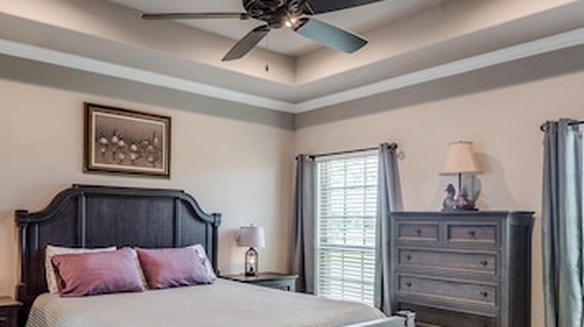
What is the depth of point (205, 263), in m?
4.691
